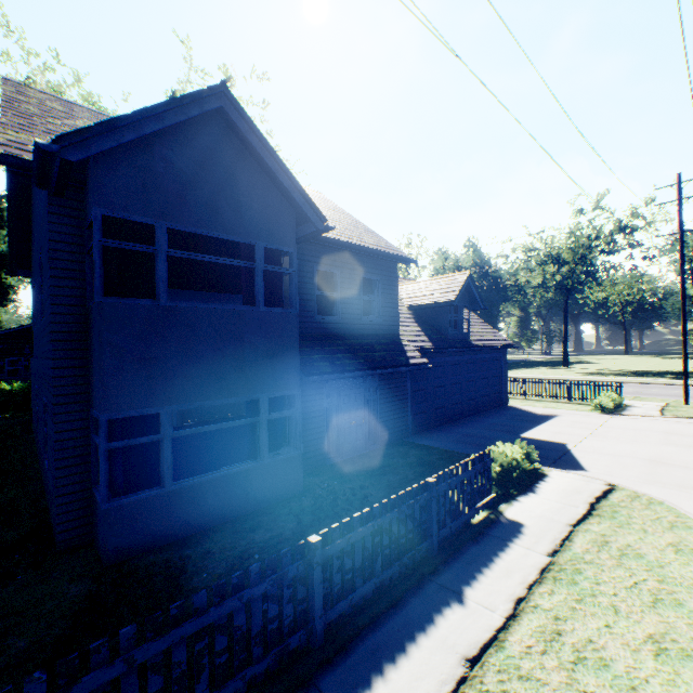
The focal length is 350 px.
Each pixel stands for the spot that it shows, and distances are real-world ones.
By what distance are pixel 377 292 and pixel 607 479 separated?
853cm

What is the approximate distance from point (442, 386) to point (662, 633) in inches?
451

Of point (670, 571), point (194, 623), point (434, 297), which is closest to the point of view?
point (194, 623)

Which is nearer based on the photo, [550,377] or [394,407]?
[394,407]

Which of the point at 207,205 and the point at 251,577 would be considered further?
the point at 207,205

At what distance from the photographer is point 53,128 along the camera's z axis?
7879 mm

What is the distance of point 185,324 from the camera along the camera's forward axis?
6816 mm

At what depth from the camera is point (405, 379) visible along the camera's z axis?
44.3ft

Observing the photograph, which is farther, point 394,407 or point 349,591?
point 394,407

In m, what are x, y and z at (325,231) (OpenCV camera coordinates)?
(-0.53, -2.90, 8.70)

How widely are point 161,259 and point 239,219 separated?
197 cm

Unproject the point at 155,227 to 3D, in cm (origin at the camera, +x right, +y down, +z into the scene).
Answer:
(-357, -222, 648)

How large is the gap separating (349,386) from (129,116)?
846cm

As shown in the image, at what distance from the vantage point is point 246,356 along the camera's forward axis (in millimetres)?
7688

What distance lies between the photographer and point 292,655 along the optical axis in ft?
13.0

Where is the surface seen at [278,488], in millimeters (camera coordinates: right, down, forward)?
(-1598, 3361, 8180)

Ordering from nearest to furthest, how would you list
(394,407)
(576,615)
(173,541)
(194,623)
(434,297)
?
(194,623) → (576,615) → (173,541) → (394,407) → (434,297)

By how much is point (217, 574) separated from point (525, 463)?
25.1 feet

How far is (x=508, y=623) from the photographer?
430 centimetres

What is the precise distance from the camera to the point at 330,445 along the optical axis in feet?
36.7

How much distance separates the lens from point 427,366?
12.0 metres

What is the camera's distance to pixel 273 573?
382 centimetres

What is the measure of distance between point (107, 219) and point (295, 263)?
3.86m
